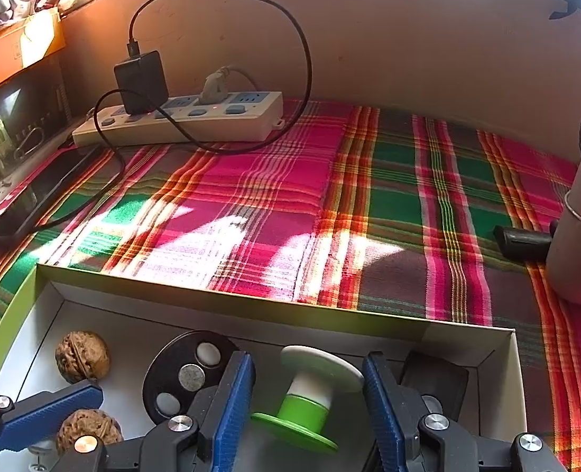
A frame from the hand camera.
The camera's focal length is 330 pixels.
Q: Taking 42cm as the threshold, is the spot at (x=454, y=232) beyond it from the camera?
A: No
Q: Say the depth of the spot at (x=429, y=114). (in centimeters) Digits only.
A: 33.6
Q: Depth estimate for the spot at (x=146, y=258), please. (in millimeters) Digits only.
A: 190
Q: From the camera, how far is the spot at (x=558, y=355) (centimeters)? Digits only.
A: 12.4
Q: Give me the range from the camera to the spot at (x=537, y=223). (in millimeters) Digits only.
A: 201
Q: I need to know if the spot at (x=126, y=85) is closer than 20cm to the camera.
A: No
